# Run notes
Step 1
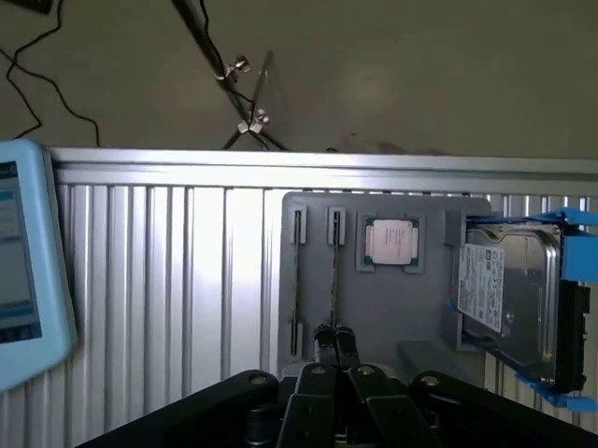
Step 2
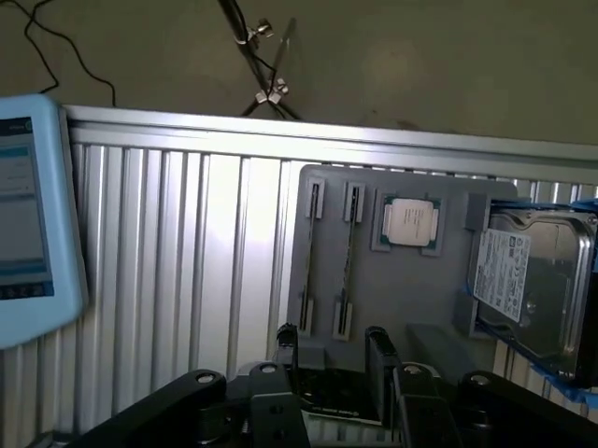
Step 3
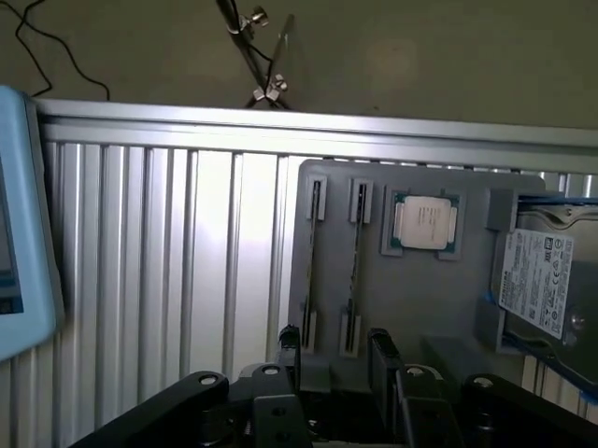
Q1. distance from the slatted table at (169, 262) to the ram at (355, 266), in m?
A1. 0.163

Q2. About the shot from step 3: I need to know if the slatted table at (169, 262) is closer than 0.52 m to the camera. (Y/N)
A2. Y

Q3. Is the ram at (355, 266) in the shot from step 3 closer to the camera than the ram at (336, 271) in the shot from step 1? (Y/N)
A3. Y

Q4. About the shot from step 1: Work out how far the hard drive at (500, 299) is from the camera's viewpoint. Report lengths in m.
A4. 0.265

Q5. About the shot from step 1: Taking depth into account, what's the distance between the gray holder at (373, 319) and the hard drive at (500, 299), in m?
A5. 0.125

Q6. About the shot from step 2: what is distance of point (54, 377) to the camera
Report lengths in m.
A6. 0.376

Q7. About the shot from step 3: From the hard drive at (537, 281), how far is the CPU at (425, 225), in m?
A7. 0.086

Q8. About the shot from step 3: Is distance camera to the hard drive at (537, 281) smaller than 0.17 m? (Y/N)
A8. N

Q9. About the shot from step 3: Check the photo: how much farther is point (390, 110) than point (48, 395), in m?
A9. 0.819

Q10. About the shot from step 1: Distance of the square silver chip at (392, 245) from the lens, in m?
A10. 0.346

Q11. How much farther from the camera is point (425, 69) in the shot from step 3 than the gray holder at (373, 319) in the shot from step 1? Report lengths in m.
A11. 0.788

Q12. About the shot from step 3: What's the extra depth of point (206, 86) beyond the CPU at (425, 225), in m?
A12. 0.876

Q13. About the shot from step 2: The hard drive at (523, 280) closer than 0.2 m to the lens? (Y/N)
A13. N

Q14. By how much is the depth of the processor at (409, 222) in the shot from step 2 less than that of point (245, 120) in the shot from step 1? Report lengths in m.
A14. 0.451

